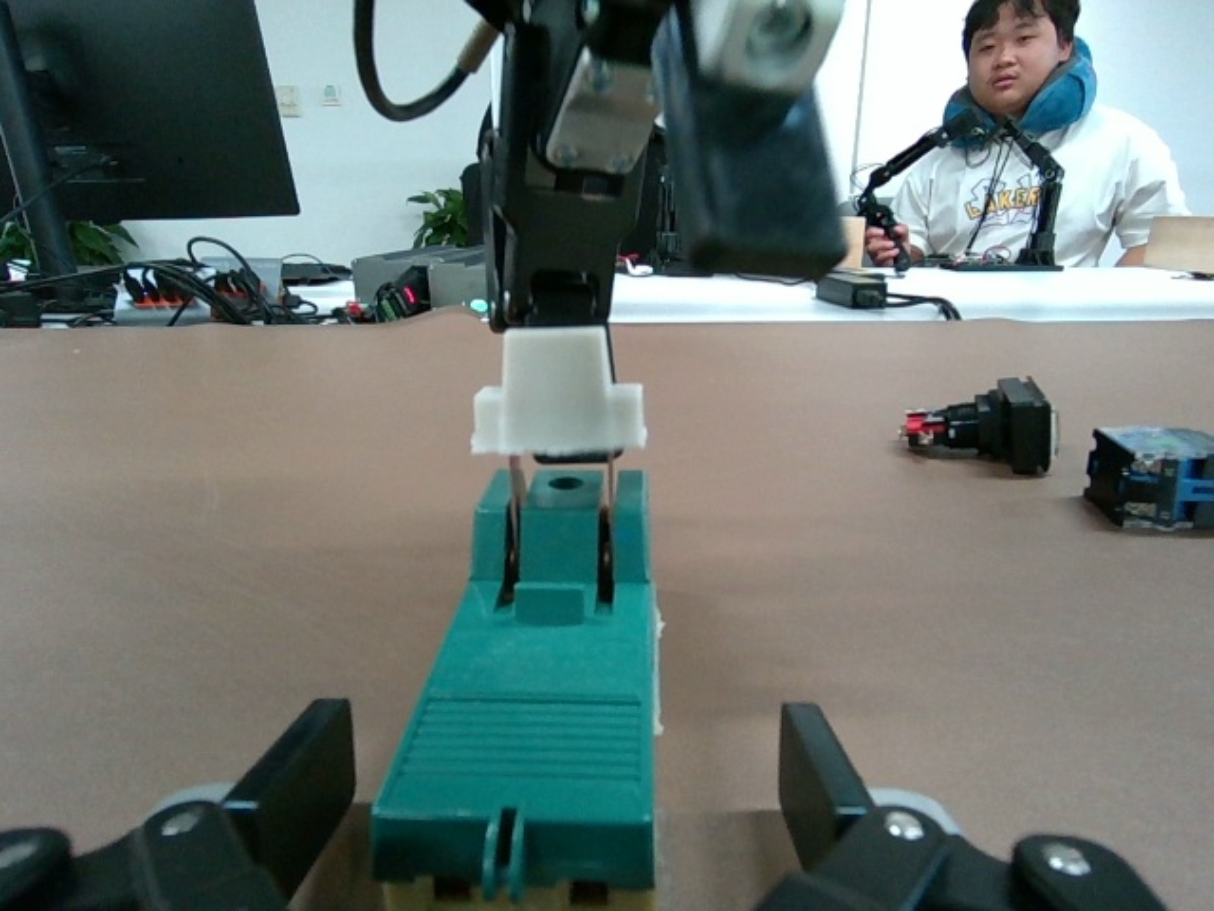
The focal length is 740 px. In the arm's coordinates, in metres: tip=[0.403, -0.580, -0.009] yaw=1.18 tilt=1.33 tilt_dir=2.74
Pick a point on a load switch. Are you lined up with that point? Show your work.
Load switch: at (539, 712)
Going straight down, the gripper lands at: (566, 741)
Gap right in the picture ≈ -0.003 m
Gap up in the picture ≈ -0.027 m (measured parallel to the ground, though from here the point appears above the landing spot)
Picture right, in the arm's axes = (cos(yaw), sin(yaw)) = (cos(1.18), sin(1.18)) = (0.381, 0.925)
Picture up, in the arm's axes = (-sin(yaw), cos(yaw)) = (-0.925, 0.381)
Move = gap right × picture right + gap up × picture up = -0.003 × (0.381, 0.925) + (-0.027) × (-0.925, 0.381) = (0.024, -0.013) m
Target = tip + move = (0.403, -0.580) + (0.024, -0.013) = (0.427, -0.593) m
Distance to move = √(0.024² + (-0.013)²) = 0.027 m
Lined up (within 0.02 m)? 0.027 ≥ 0.02, so no
